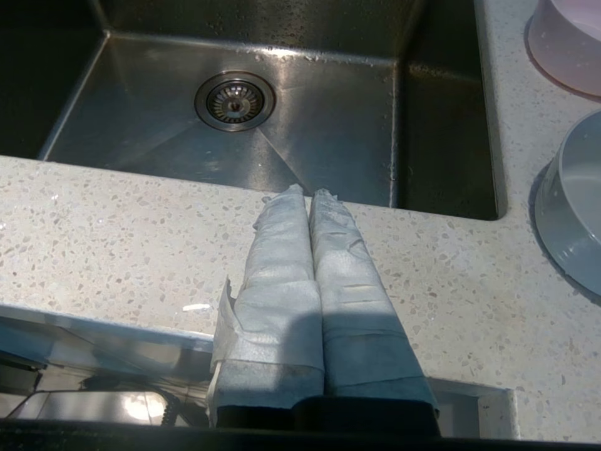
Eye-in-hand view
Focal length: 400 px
Input: Find the pink dish. Give the pixel, then the depth in centimetres. Not visible? Then just say 'missing'.
Output: column 596, row 46, 28.0 cm
Input: Is there a sink in this image?
Output: yep
